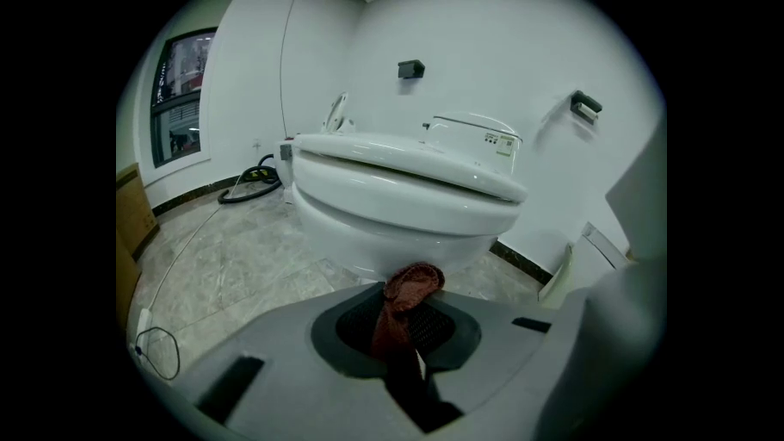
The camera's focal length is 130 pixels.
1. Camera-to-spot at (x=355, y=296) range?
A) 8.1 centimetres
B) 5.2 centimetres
A
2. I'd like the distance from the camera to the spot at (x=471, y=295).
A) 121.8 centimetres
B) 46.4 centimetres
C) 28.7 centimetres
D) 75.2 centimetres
B
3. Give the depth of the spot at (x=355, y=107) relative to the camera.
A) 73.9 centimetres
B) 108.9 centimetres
B
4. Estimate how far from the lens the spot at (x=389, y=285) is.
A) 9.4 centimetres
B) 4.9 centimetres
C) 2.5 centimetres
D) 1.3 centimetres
A
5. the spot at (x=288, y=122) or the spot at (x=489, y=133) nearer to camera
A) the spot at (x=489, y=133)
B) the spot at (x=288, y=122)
A
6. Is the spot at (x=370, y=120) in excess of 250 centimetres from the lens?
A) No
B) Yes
A
